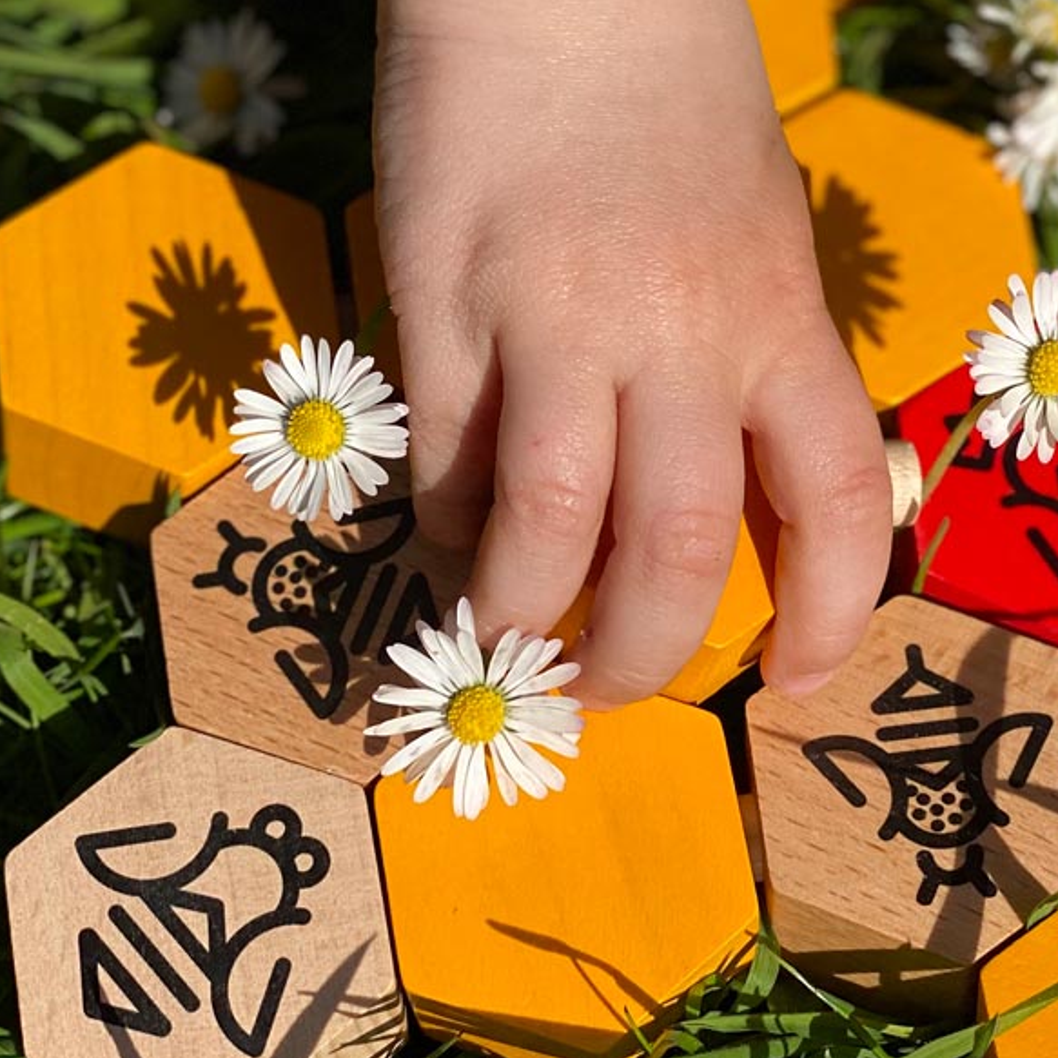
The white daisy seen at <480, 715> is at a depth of 0.396m.
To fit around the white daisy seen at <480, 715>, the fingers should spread 0.024m.
